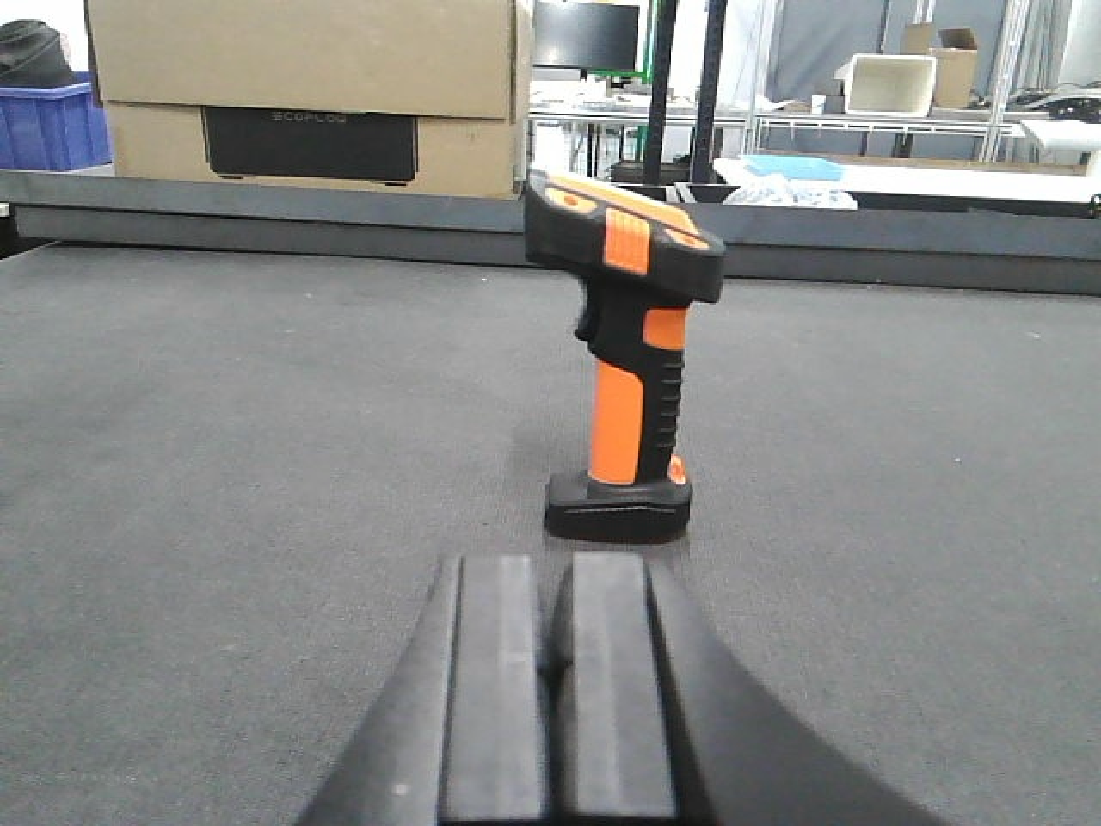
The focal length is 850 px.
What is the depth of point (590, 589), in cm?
10.4
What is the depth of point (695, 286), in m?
0.391
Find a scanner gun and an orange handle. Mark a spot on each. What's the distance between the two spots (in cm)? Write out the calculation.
Scanner gun: at (623, 369), depth ≈ 42.0 cm
Orange handle: at (618, 415), depth ≈ 42.9 cm
Gap across the image ≈ 2.3 cm
Depth gap = 42.9 - 42.0 = 0.9 cm
Straight-line distance = √(gap across the image² + depth gap²) = √(2.3² + 0.9²) = 2.5 cm
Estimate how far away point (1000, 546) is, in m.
0.458
